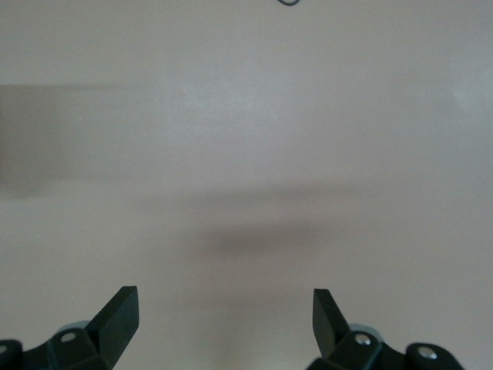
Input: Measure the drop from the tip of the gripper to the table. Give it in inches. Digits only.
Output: 17
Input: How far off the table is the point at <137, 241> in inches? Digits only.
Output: 0
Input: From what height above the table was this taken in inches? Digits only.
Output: 23
